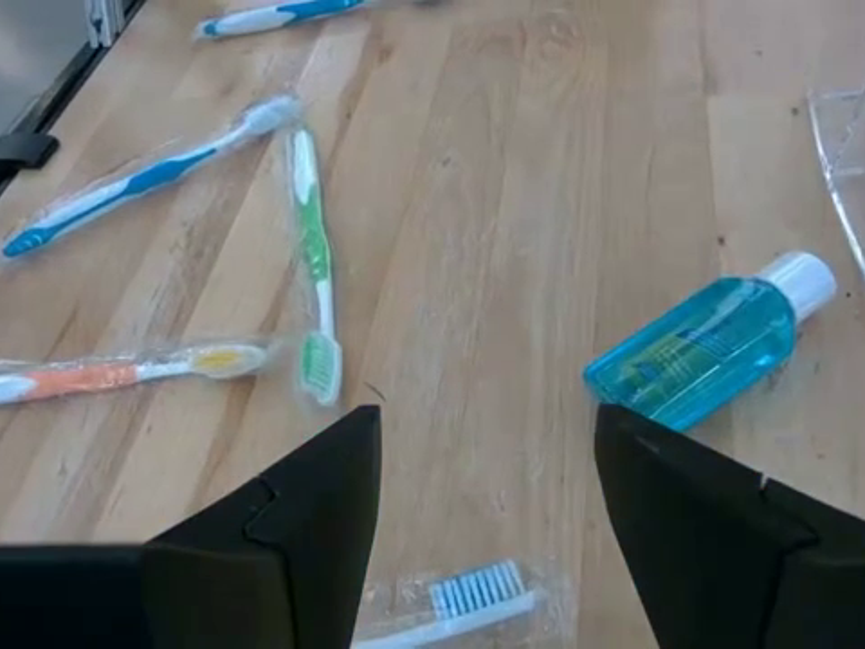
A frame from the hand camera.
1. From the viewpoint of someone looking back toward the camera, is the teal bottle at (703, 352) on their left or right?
left
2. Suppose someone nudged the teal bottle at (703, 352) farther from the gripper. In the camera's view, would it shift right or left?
right
